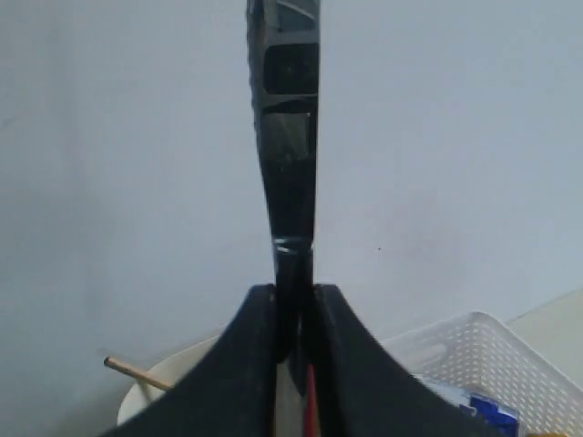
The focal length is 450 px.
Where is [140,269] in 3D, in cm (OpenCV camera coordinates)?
(-11.2, 5.4, 33.9)

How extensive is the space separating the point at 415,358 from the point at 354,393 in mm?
420

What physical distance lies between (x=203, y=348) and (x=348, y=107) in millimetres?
231

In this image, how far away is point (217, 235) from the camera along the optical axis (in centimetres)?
35.3

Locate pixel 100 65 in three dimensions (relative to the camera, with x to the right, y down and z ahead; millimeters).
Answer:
(-114, -81, 273)

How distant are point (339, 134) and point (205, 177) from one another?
112mm

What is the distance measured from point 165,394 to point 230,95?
0.266 m

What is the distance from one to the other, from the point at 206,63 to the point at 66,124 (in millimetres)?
95

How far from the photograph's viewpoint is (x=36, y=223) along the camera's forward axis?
0.970 feet

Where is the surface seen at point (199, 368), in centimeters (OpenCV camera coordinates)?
(-1.5, 2.9, 7.7)

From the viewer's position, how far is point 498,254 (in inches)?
19.90

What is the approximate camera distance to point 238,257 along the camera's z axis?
369 millimetres

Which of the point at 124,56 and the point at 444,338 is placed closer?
the point at 124,56

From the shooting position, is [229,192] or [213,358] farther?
[229,192]

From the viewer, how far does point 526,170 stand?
0.468 m

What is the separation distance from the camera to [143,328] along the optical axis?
35.9 centimetres

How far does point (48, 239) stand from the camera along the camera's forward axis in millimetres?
303

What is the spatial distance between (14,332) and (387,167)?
314 mm

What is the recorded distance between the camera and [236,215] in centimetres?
35.3

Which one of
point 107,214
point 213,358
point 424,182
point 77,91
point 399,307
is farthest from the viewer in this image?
point 399,307

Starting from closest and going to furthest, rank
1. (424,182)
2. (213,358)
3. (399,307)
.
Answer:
(213,358), (424,182), (399,307)

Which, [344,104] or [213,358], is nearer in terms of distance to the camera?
[213,358]

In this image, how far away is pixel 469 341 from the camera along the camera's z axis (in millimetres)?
443
